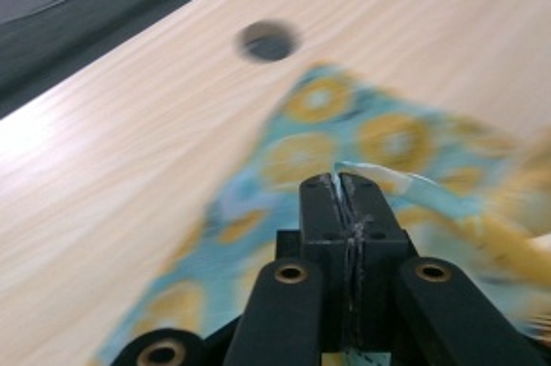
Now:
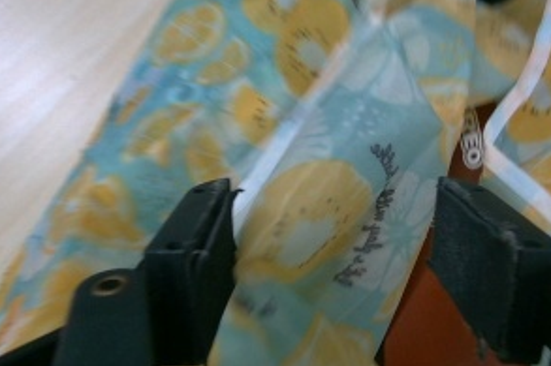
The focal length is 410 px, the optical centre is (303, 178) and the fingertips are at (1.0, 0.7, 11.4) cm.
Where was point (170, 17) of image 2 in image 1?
[276, 138]
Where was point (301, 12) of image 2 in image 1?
[414, 160]
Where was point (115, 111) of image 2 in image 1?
[214, 227]
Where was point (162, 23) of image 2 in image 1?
[268, 142]
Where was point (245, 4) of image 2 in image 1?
[359, 142]
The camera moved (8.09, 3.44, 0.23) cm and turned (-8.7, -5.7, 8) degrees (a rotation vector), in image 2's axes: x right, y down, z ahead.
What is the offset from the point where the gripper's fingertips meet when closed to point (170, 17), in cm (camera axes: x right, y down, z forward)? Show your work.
In image 1: (276, 138)
Lens distortion: small
Without the rotation = (276, 138) rotated by (8.7, 5.7, -8) degrees = (307, 75)
Disparity in x = 307 − 170 = 137 px
Pixels from centre = 307 − 303 = 4 px
Depth = (focal length × move right − pixels from centre × move ahead) / disparity = (410 × 8.09 − 4 × 0.23) / 137 = (3316.9 − 0.92) / 137 = 3315.98 / 137 = 24.2 cm
Right of the camera = (x − centre x) × depth / focal length = (170 − 303) × 24.2 / 410 = -7.9 cm
Down from the camera = (y − centre y) × depth / focal length = (17 − 178) × 24.2 / 410 = -9.5 cm
From the fingertips = (right, down, depth) − fingertips = (-7.9, -9.5, 24.2) − (1.0, 0.7, 11.4) = (-8.9, -10.2, 12.8) cm
If I closed now, would that point be between the fingertips? no
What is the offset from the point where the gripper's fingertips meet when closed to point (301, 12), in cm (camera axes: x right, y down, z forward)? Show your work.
In image 1: (414, 160)
Lens distortion: small
Without the rotation = (414, 160) rotated by (8.7, 5.7, -8) degrees = (454, 76)
Disparity in x = 454 − 301 = 153 px
Pixels from centre = 454 − 303 = 151 px
Depth = (focal length × move right − pixels from centre × move ahead) / disparity = (410 × 8.09 − 151 × 0.23) / 153 = (3316.9 − 34.73) / 153 = 3282.17 / 153 = 21.5 cm
Right of the camera = (x − centre x) × depth / focal length = (301 − 303) × 21.5 / 410 = -0.1 cm
Down from the camera = (y − centre y) × depth / focal length = (12 − 178) × 21.5 / 410 = -8.7 cm
From the fingertips = (right, down, depth) − fingertips = (-0.1, -8.7, 21.5) − (1.0, 0.7, 11.4) = (-1.1, -9.4, 10.1) cm
If I closed now, would that point be between the fingertips? no
